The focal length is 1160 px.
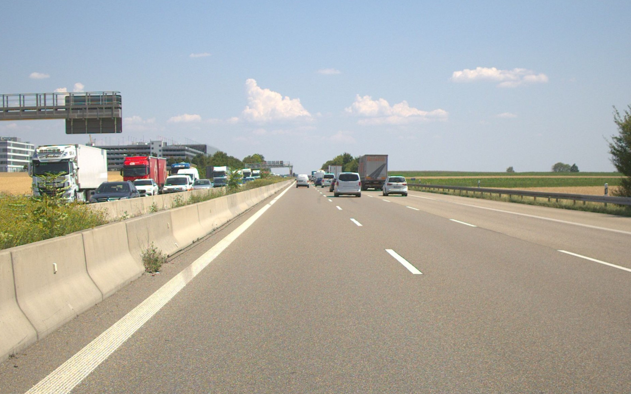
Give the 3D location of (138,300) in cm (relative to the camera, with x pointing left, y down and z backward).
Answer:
(215, 125, -1408)

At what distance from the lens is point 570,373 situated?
29.8ft

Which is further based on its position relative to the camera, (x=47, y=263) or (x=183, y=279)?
(x=183, y=279)

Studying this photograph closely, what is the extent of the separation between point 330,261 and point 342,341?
32.1ft

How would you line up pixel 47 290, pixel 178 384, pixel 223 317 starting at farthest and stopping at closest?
pixel 223 317 > pixel 47 290 > pixel 178 384

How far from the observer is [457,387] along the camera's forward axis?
334 inches

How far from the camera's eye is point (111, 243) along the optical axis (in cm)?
1523

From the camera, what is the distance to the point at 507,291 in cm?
1559

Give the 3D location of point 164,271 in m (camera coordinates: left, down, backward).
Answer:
(2.35, 1.16, -18.06)

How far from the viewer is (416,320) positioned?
12.3m

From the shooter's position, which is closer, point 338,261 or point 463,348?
point 463,348

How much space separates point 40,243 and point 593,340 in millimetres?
5671

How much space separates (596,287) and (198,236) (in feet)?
37.6

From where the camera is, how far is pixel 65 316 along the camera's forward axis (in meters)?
11.4

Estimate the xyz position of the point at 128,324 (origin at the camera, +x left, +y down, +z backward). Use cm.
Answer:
(192, 129, -1188)

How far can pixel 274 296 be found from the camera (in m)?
14.6

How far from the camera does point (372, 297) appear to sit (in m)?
14.5

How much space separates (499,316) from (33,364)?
5478 mm

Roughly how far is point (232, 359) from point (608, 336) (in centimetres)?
384

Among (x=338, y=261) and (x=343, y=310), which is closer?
(x=343, y=310)

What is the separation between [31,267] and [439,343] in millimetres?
3858

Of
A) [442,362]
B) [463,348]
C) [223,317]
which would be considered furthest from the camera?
[223,317]

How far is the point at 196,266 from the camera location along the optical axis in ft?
62.7
